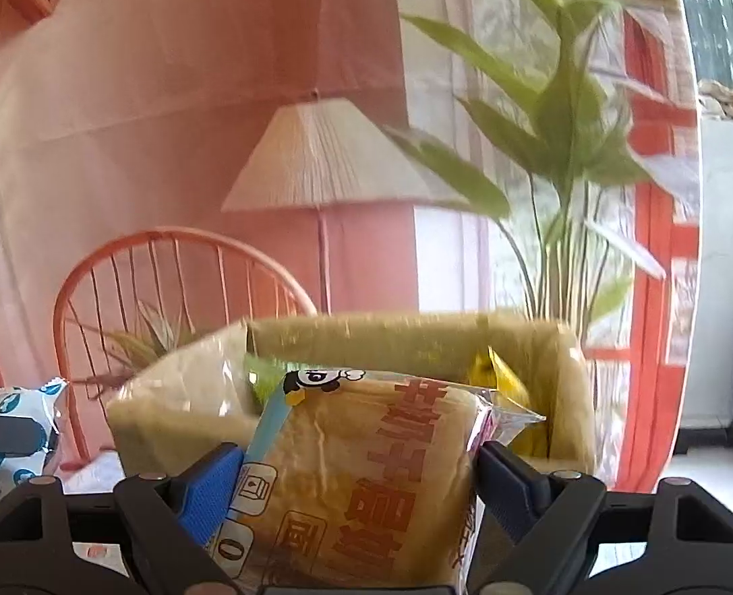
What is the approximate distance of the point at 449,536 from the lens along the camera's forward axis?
108mm

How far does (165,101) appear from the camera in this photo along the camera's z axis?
533mm

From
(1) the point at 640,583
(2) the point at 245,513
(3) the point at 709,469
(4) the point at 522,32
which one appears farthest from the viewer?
(3) the point at 709,469

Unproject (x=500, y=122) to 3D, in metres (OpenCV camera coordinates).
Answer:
(0.152, -0.200, 0.536)

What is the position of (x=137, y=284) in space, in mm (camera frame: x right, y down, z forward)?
(-288, -19, 592)

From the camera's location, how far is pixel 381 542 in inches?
4.26

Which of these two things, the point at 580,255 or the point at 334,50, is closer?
the point at 334,50

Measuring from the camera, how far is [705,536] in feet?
0.215

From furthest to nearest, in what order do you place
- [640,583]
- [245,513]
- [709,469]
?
1. [709,469]
2. [245,513]
3. [640,583]

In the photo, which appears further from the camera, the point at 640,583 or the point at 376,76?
the point at 376,76

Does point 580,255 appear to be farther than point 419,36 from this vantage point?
Yes

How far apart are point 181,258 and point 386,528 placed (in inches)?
21.04

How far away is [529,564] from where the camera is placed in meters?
0.061

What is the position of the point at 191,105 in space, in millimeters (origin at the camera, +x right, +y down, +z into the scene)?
(-202, -227, 535)

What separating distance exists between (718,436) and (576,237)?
118.9 centimetres

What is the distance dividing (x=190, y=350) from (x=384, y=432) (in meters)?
0.304

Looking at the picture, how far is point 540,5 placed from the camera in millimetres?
495

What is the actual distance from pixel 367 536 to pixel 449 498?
21mm

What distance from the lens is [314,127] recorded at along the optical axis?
54.0 cm

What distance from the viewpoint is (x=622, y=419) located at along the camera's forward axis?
0.604 meters

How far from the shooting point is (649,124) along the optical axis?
52.3cm

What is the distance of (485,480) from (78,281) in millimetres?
634

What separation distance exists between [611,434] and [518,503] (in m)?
0.613
